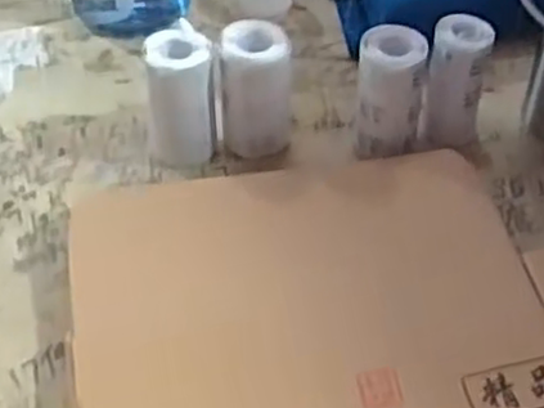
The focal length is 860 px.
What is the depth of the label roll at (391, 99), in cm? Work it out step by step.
Edge pixels: (394, 24), (388, 156)
Physical size ~ 10.4 cm
Size in pixels = sqrt((394 - 388)**2 + (156 - 24)**2) = 132 px
Depth = focal length * physical size / size in pixels = 860 * 10.4 / 132 = 67.8 cm
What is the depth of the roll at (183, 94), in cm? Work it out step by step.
Edge pixels: (179, 21), (186, 169)
Physical size ~ 11.2 cm
Size in pixels = sqrt((186 - 179)**2 + (169 - 21)**2) = 148 px
Depth = focal length * physical size / size in pixels = 860 * 11.2 / 148 = 65.1 cm
